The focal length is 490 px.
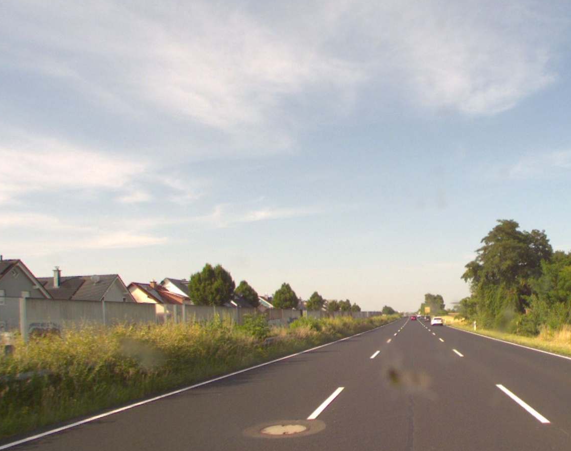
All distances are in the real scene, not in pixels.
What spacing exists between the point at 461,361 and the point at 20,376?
1221cm

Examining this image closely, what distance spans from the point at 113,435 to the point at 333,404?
3.38 m

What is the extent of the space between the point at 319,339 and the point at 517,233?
28.8m

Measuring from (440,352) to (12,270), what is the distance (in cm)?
4403

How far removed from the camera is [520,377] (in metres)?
10.6

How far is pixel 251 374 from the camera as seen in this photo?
543 inches

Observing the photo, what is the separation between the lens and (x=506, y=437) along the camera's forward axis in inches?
209

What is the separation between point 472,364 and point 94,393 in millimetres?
10464

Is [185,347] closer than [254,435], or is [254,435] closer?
[254,435]

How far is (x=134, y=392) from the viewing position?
1058cm

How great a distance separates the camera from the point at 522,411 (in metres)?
6.74

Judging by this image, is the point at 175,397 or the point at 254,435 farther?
the point at 175,397

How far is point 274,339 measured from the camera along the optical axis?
23675 mm

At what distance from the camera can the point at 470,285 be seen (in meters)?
51.6

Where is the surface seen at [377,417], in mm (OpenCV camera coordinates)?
(1349, 2826, 6908)

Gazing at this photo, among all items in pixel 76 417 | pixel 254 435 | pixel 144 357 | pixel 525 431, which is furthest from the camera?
pixel 144 357

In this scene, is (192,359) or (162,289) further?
(162,289)

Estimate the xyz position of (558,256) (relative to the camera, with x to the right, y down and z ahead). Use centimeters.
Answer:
(2925, 280, 4800)

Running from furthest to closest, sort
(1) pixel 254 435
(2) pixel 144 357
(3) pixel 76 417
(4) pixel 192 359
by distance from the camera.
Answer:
(4) pixel 192 359
(2) pixel 144 357
(3) pixel 76 417
(1) pixel 254 435

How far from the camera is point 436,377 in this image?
1149cm

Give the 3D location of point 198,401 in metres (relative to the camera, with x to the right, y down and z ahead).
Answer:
(-1.61, 3.33, 9.64)

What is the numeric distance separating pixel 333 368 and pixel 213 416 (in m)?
7.36

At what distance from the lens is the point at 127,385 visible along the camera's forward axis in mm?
10817
